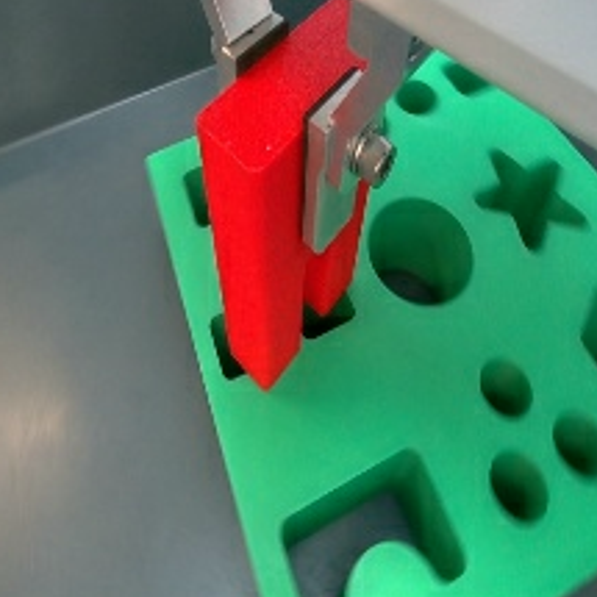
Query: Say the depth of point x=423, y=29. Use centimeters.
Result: 7.3cm
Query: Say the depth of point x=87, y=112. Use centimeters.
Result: 33.8cm
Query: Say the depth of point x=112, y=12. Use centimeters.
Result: 30.6cm
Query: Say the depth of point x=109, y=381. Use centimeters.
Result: 24.5cm
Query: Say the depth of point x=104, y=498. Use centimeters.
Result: 21.8cm
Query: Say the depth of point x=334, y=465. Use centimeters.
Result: 18.0cm
